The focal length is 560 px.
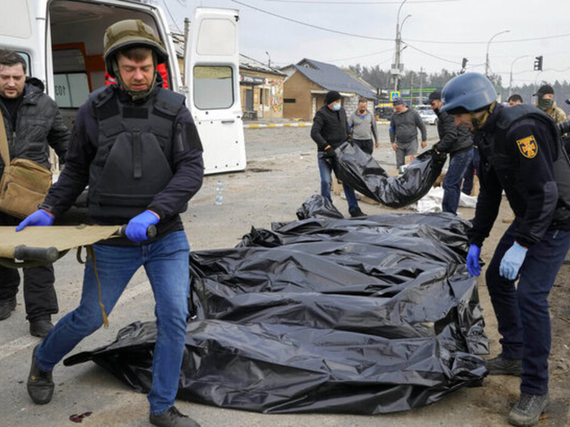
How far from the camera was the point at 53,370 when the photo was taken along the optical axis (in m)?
3.17

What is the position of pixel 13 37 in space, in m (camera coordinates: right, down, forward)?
(-2.87, -1.86, 5.90)

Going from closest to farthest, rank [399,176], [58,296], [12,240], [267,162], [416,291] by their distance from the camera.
[12,240], [416,291], [58,296], [399,176], [267,162]

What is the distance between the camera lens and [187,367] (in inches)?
117

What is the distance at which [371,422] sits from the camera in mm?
2756

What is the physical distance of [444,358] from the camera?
9.48ft

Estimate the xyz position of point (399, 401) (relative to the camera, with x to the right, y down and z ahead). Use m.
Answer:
(0.57, 0.94, 2.80)

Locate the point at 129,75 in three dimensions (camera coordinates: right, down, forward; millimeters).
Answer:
(-678, -601, 2439)

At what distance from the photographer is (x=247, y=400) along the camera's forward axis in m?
2.84

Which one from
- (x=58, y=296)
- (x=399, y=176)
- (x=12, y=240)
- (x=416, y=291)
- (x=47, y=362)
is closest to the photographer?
(x=12, y=240)

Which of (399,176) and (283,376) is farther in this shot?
(399,176)

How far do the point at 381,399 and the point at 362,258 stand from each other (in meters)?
1.60

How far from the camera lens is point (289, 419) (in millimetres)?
2764

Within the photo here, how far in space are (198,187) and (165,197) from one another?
18 centimetres

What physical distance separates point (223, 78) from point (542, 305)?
6232mm

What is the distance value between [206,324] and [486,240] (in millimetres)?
4512

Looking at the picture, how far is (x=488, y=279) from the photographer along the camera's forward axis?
3.29 meters

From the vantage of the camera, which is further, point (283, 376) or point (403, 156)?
point (403, 156)

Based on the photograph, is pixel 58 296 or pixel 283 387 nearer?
pixel 283 387

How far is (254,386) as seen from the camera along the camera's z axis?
9.43 feet

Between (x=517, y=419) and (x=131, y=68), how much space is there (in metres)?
2.48

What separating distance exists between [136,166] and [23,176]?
1613mm

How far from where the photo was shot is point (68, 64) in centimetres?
1053
